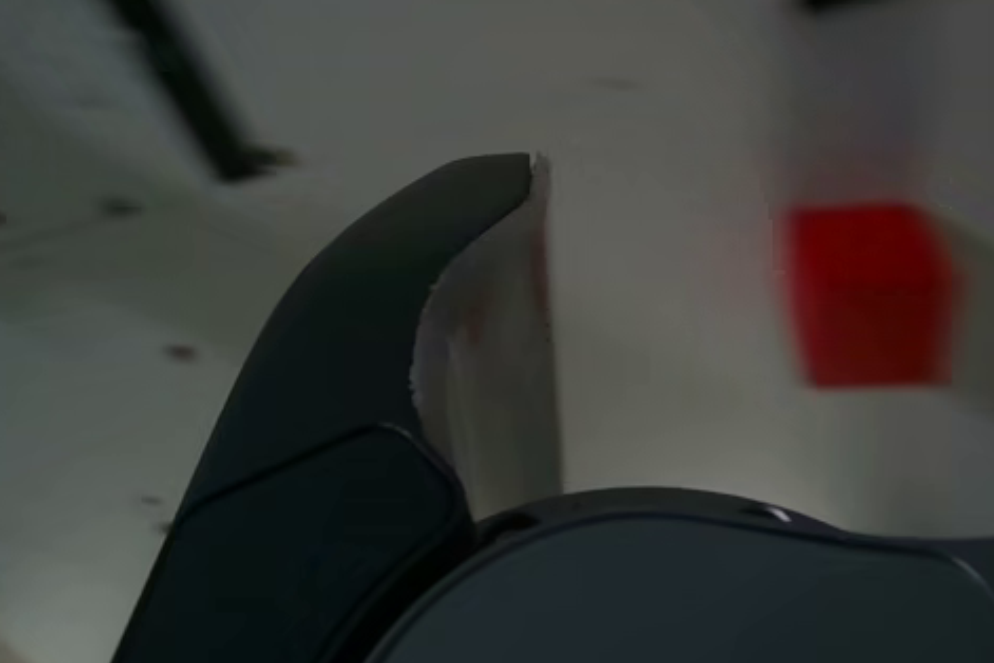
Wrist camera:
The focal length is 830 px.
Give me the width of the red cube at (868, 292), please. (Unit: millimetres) 47 millimetres
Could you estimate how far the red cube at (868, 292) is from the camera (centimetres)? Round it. 22 centimetres
